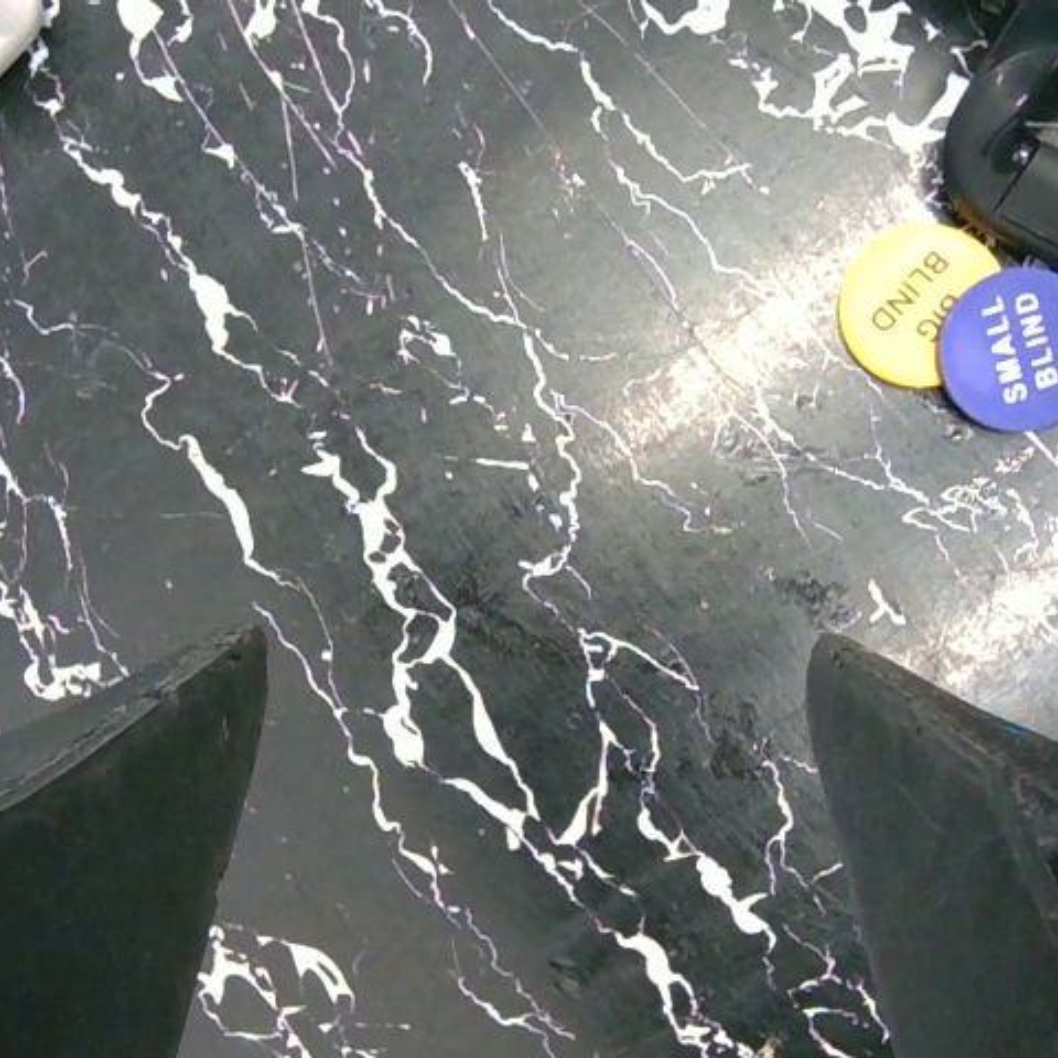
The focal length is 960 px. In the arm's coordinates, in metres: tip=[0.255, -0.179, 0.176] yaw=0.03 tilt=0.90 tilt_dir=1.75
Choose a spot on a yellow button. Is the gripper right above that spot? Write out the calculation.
Yellow button: at (924, 263)
Where the gripper would land: (628, 598)
Offset right in the image ≈ 0.090 m
Offset up in the image ≈ 0.101 m
Image right, in the arm's axes = (cos(yaw), sin(yaw)) = (cos(0.03), sin(0.03)) = (1.000, 0.030)
Image up, in the arm's axes = (-sin(yaw), cos(yaw)) = (-0.030, 1.000)
Move = offset right · image right + offset up · image up = 0.090 · (1.000, 0.030) + 0.101 · (-0.030, 1.000) = (0.087, 0.104) m
Goal = tip + move = (0.255, -0.179) + (0.087, 0.104) = (0.342, -0.075) m
Distance to move = √(0.087² + 0.104²) = 0.136 m
Lined up (within 0.02 m)? 0.136 ≥ 0.02, so no
